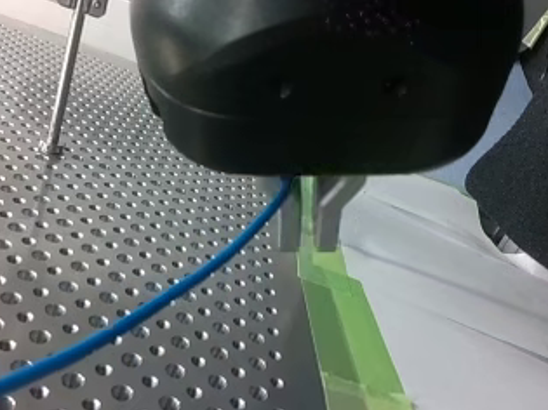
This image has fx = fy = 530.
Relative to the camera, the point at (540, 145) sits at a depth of 74.7 centimetres.
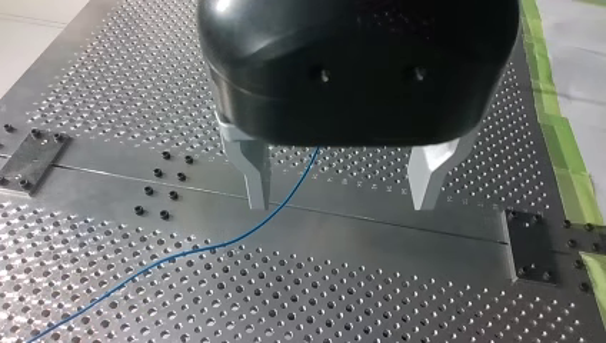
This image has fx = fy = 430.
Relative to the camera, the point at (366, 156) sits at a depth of 60.7 centimetres.
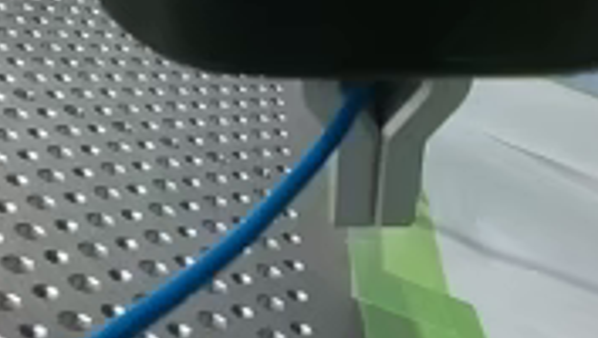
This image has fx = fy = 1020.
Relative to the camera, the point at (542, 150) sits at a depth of 63.9 centimetres.
